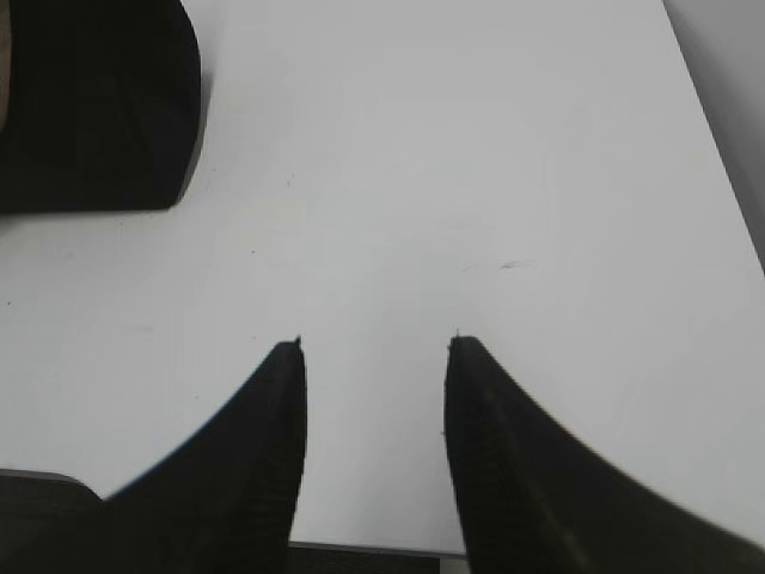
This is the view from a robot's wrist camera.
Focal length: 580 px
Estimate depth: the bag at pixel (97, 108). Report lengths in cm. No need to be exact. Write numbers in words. thirty-six centimetres
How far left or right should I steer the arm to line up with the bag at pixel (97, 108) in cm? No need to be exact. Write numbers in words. left by seventeen centimetres
